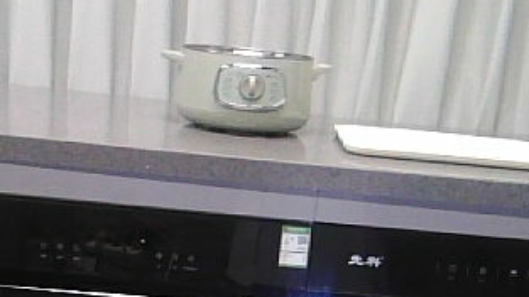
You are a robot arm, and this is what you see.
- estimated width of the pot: 0.14 m
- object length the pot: 0.23 m
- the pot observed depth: 1.38 m
